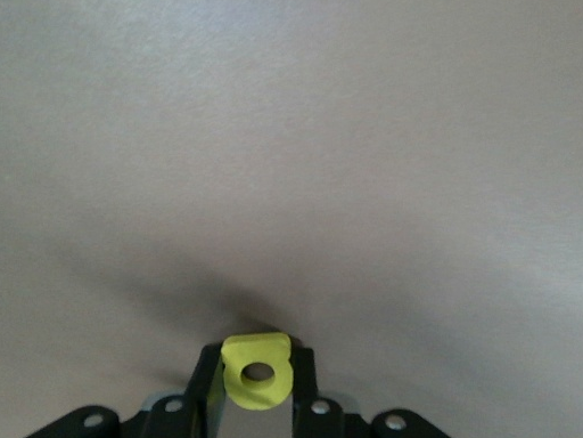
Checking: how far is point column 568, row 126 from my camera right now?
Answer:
156 millimetres.
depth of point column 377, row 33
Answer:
150 millimetres.
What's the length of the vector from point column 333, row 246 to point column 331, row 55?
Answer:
67 millimetres.
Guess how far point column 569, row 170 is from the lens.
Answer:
158 millimetres.
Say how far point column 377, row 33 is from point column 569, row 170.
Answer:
85 millimetres.
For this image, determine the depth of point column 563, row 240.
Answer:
161 millimetres.
